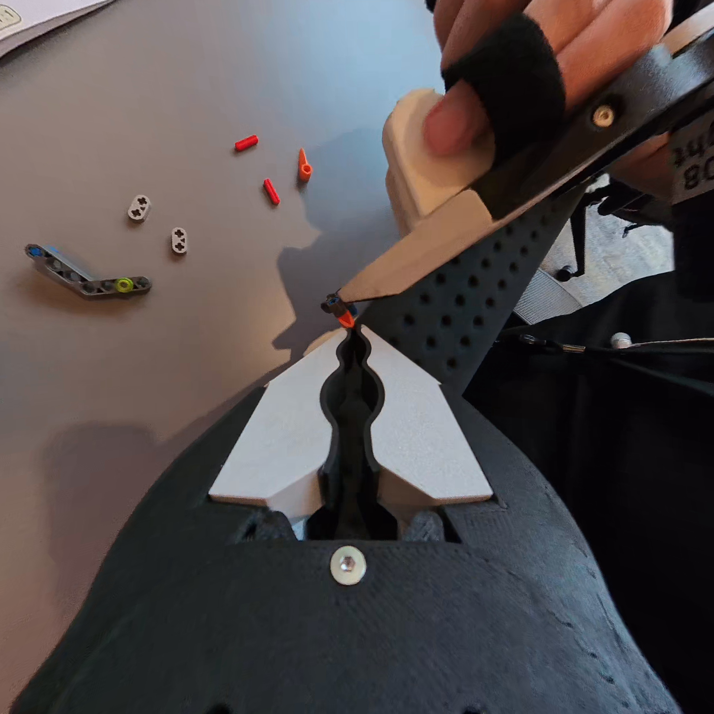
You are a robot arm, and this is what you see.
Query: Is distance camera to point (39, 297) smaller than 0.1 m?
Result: No.
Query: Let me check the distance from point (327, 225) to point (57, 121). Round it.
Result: Approx. 0.15 m.
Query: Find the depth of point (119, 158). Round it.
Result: Approx. 0.17 m.
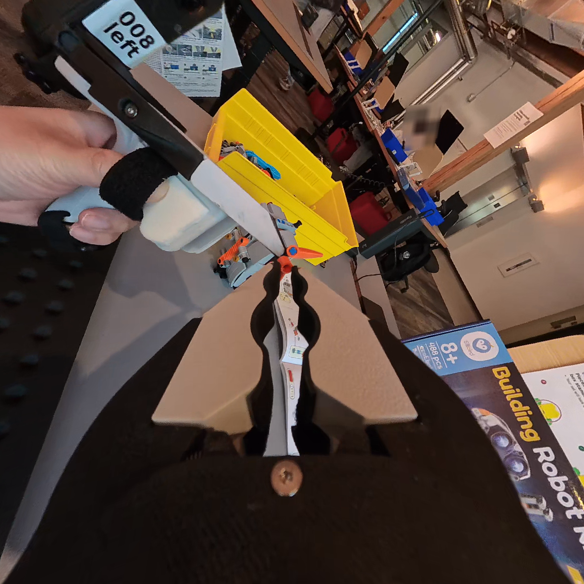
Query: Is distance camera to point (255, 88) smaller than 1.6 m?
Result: No.
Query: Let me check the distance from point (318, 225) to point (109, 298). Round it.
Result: Approx. 0.33 m.
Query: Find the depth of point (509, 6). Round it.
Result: Approx. 3.77 m.
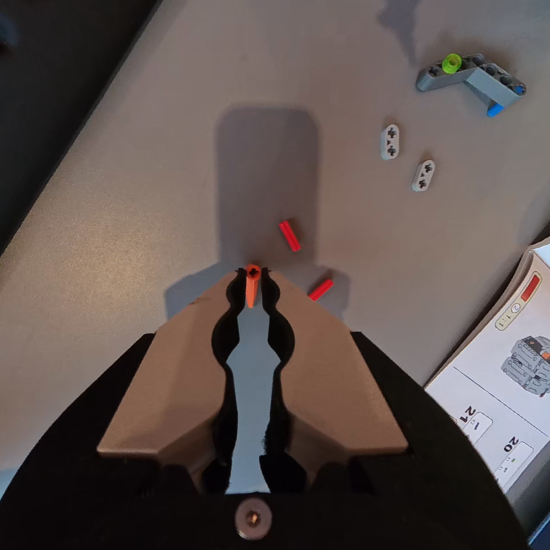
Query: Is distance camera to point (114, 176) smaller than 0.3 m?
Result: Yes.
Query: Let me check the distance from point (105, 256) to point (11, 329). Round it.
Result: Approx. 0.05 m.
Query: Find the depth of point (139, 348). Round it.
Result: Approx. 0.09 m.
